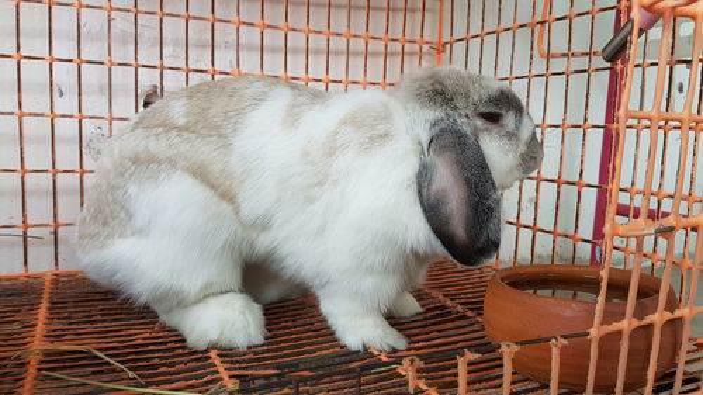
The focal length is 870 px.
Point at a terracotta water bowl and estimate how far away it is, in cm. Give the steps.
Pixel: (574, 318)
Edges: (484, 302), (678, 346)
Size in pixels = sqrt((678 - 484)^2 + (346 - 302)^2) = 199 px
True size ≈ 15.0 cm
Depth = focal length * true size / size in pixels = 870 * 15.0 / 199 = 65.6 cm
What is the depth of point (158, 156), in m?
0.762
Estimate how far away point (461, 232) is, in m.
0.678
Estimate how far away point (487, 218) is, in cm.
68.2
